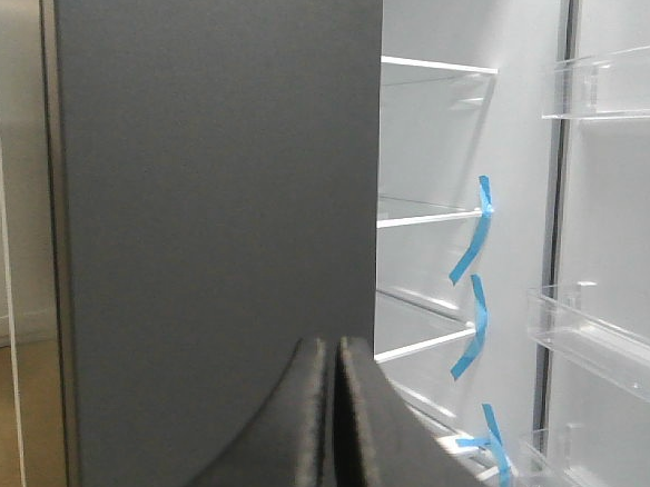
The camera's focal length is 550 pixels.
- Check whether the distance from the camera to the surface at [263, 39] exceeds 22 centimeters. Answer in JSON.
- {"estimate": true}
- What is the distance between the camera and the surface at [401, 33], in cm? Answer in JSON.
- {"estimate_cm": 98.7}
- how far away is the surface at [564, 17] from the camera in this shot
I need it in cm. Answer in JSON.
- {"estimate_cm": 71.6}
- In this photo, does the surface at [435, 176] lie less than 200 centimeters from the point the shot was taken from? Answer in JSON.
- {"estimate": true}
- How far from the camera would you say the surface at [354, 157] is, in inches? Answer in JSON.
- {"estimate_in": 23.6}
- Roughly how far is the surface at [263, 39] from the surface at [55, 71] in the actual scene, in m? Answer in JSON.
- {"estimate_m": 0.187}
